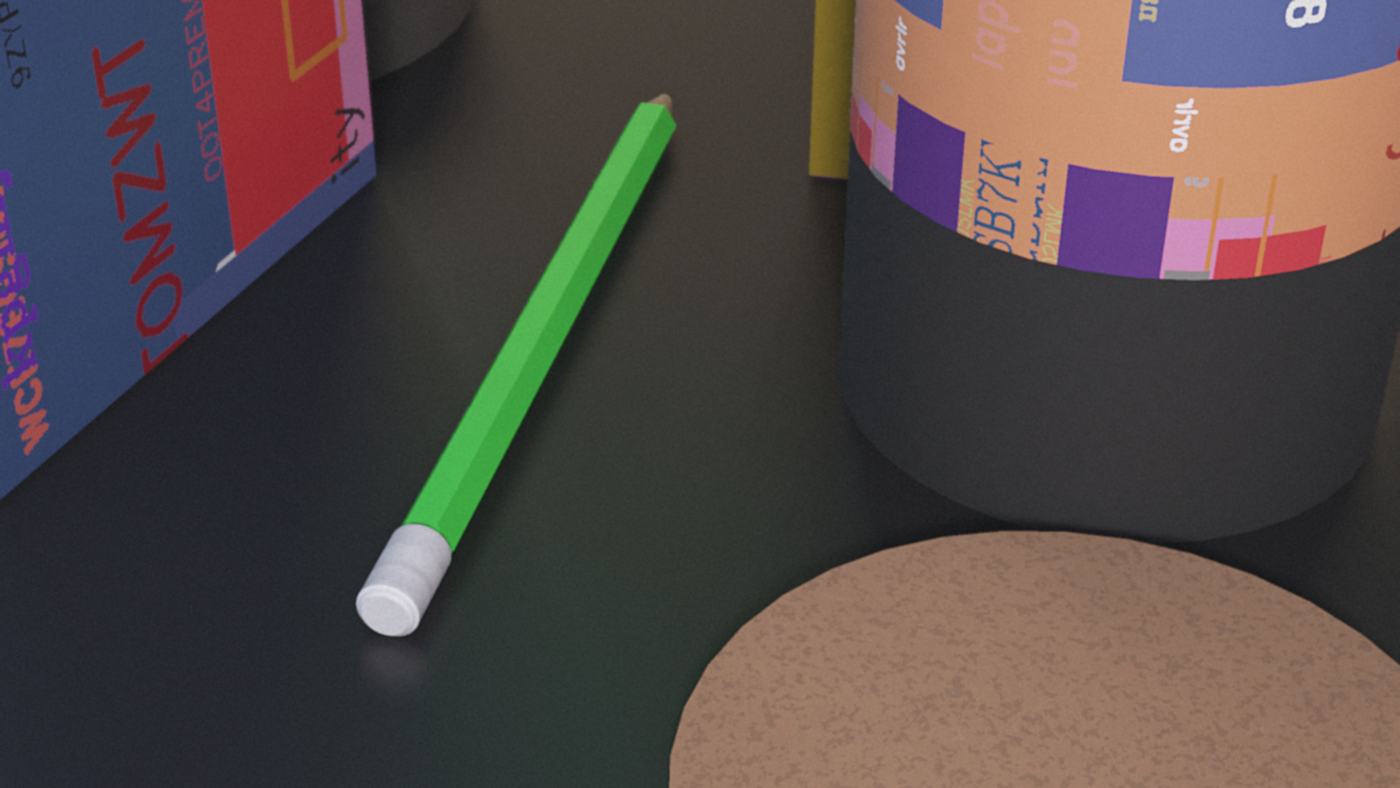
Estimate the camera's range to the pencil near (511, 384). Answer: about 0.304 metres
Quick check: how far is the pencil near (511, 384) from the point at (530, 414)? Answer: about 0.009 metres
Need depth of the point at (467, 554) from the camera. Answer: about 0.286 metres
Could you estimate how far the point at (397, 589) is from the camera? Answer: about 0.269 metres
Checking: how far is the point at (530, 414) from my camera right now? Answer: about 0.312 metres
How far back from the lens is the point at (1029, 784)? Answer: about 0.247 metres
